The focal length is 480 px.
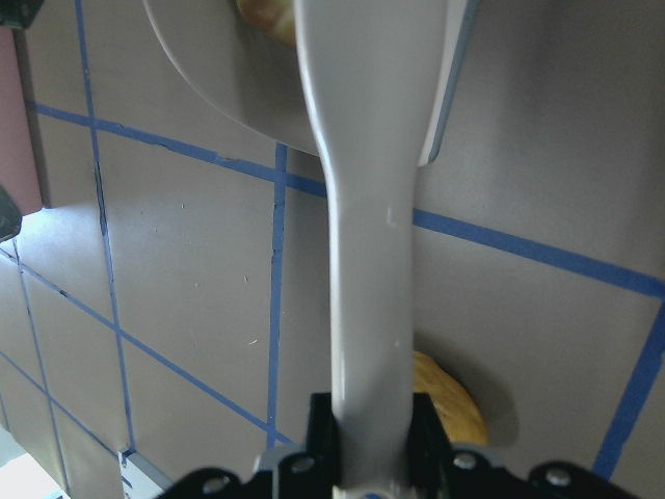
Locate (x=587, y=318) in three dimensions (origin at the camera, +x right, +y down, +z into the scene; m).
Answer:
(0.128, 0.034, 0.244)

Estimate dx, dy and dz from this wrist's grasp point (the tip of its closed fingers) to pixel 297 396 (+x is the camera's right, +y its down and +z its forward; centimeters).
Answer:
(-4.2, 6.3, 23.9)

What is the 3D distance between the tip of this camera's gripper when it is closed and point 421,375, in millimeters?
128

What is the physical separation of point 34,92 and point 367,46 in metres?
0.524

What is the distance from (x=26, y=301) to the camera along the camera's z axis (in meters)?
0.713

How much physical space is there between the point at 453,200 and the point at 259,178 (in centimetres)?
14.9

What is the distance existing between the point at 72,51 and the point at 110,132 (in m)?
0.084

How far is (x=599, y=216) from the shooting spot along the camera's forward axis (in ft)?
0.745

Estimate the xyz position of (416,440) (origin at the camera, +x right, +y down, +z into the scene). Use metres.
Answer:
(0.023, 0.054, 0.137)

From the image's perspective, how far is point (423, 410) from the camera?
144mm

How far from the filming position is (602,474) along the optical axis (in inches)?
10.37

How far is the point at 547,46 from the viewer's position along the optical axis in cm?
21.9

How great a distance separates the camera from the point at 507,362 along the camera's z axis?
277mm

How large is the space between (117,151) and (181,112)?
0.107 m

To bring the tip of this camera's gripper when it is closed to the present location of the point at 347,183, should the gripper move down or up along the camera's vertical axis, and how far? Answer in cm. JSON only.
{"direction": "up", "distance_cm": 7.5}

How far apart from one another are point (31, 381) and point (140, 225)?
535 mm

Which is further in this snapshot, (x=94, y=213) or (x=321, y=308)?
(x=94, y=213)

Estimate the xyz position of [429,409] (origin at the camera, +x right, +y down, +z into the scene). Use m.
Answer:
(0.029, 0.047, 0.145)

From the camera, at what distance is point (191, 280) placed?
0.440 meters

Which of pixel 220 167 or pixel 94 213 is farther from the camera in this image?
pixel 94 213

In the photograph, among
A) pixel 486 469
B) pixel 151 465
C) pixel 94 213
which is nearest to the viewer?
pixel 486 469

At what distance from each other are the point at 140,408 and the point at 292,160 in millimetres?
415

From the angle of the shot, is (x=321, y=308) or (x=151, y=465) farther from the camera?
(x=151, y=465)

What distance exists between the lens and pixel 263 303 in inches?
15.34

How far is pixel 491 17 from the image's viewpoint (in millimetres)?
229

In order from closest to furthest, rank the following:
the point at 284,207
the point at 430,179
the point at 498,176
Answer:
the point at 498,176 < the point at 430,179 < the point at 284,207

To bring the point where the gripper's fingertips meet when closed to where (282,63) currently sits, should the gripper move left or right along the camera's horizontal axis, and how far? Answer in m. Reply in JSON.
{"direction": "left", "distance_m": 0.043}
